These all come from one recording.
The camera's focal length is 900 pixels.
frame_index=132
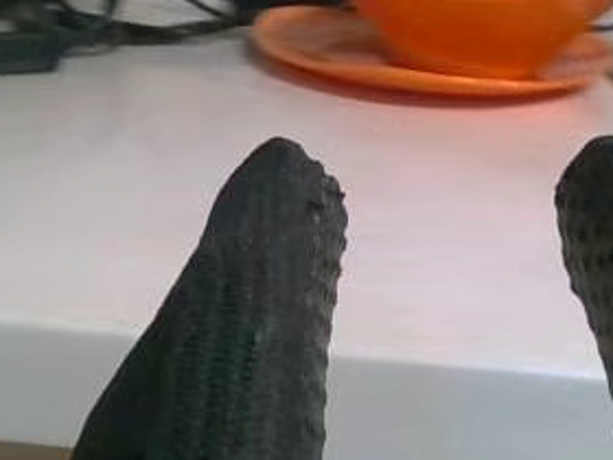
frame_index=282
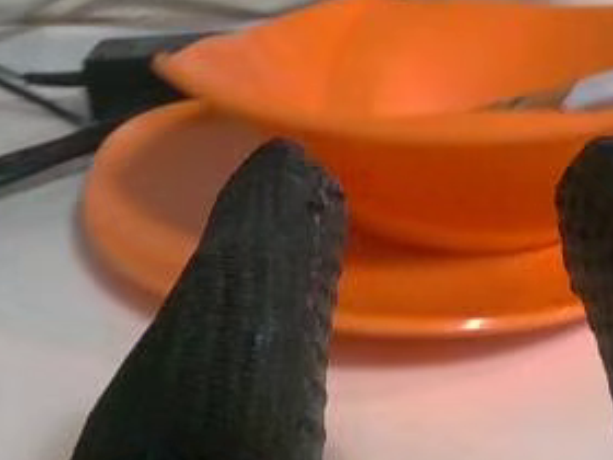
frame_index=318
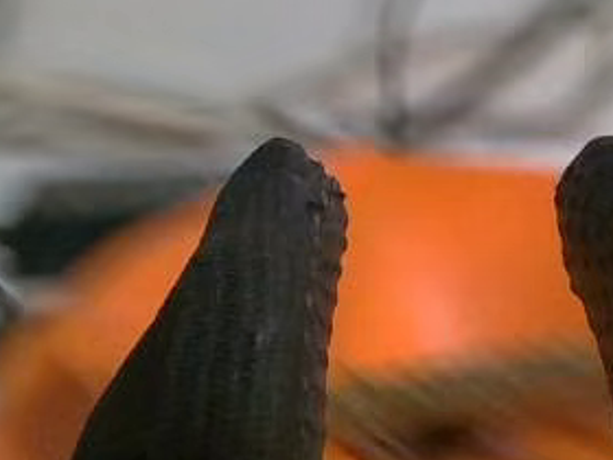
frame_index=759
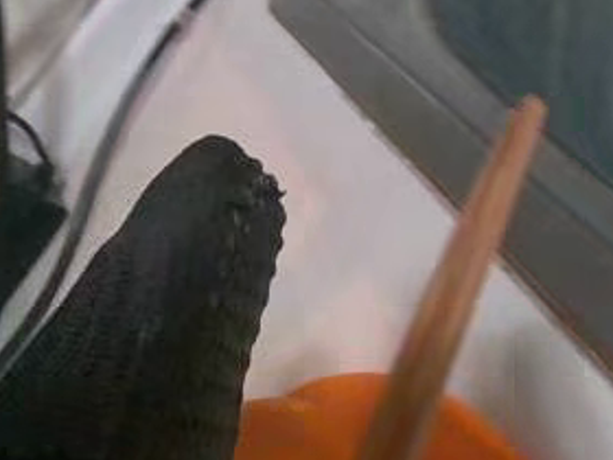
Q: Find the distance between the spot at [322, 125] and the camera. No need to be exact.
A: 324 millimetres
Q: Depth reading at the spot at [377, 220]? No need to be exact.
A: 280 millimetres
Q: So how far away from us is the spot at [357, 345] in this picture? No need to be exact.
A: 261 millimetres
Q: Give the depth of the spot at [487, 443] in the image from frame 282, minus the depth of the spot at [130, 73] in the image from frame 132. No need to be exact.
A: -298 millimetres
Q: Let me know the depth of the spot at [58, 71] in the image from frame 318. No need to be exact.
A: 412 millimetres
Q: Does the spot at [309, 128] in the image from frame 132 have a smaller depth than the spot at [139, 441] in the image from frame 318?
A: no
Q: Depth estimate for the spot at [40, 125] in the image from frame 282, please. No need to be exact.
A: 425 millimetres
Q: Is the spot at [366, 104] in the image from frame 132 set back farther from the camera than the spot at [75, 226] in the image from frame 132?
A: yes
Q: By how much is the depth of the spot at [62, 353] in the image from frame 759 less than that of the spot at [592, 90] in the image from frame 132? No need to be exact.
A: 435 millimetres
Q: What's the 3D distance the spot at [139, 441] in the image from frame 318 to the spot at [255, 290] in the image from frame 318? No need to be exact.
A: 15 millimetres
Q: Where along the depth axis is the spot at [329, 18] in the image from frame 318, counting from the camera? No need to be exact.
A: 389 millimetres
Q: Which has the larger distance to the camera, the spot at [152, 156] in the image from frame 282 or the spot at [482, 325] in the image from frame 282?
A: the spot at [152, 156] in the image from frame 282
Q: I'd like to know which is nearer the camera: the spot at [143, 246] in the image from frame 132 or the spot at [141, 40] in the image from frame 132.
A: the spot at [143, 246] in the image from frame 132
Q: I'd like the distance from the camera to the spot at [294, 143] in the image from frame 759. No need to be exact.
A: 332 millimetres
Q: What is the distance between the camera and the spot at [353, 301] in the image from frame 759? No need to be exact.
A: 272 millimetres
